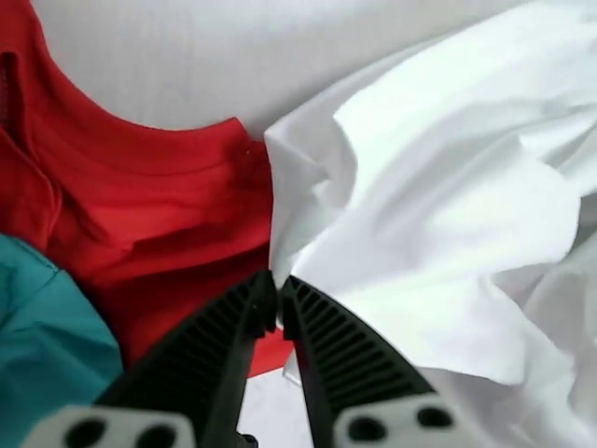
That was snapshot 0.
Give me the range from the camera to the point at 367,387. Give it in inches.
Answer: 3.4 inches
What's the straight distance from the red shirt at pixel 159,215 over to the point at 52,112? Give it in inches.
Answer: 2.4 inches
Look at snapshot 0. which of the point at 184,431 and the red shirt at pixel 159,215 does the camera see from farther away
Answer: The red shirt at pixel 159,215
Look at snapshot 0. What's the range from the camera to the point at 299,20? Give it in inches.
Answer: 6.7 inches
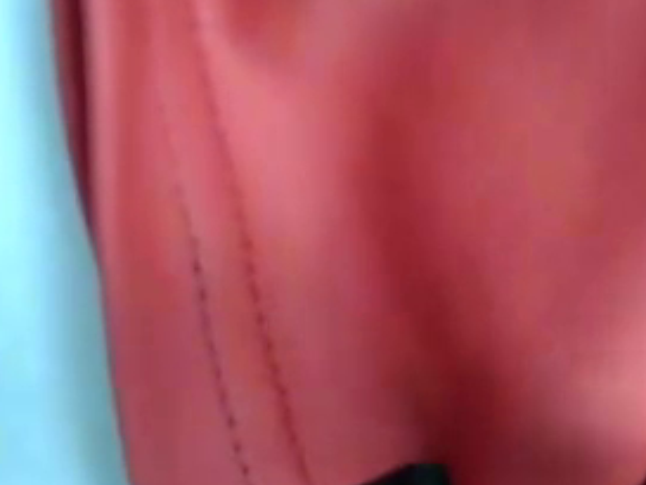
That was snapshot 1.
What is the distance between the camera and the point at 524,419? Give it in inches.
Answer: 4.8 inches
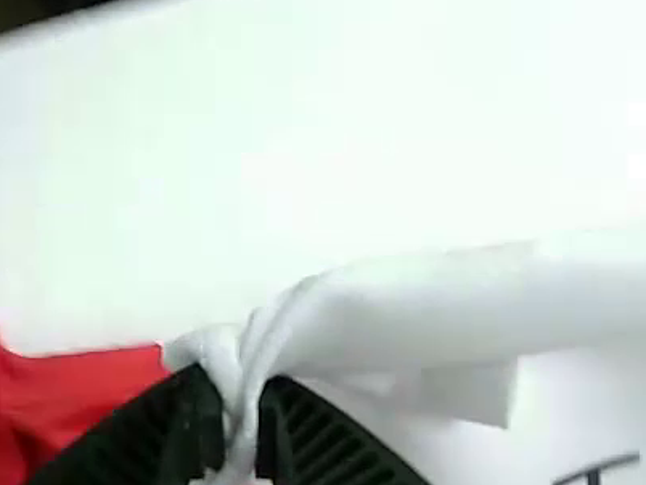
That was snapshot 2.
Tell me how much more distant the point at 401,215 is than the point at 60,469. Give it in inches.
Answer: 10.1 inches
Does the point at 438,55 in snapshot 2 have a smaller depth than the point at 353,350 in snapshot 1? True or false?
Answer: False
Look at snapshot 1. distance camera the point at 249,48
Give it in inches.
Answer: 4.4 inches
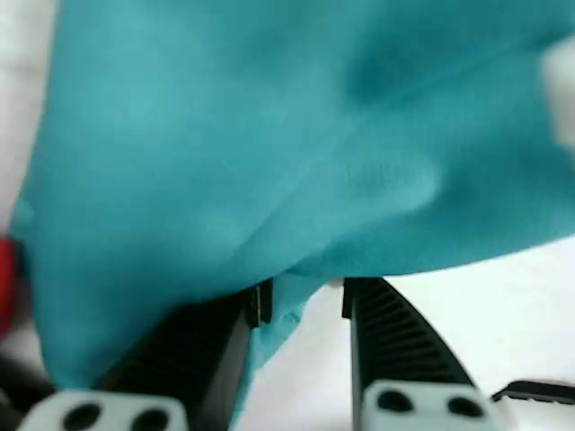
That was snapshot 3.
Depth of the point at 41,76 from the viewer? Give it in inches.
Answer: 3.6 inches
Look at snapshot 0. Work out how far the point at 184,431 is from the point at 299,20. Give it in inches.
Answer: 6.1 inches
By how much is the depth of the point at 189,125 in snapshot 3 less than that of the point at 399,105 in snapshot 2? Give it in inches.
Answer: 11.3 inches
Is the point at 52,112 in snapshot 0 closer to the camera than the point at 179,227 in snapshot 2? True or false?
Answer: True
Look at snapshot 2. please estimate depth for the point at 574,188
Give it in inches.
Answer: 13.6 inches
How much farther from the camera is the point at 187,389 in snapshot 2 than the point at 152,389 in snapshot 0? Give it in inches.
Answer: 1.4 inches
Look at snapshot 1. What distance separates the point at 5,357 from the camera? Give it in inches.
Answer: 4.4 inches
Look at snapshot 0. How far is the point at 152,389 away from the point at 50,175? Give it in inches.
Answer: 5.3 inches
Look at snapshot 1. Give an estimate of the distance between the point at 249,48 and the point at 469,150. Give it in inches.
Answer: 1.0 inches
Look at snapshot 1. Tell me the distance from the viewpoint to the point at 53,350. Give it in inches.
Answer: 4.4 inches
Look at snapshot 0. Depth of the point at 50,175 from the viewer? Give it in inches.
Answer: 7.2 inches
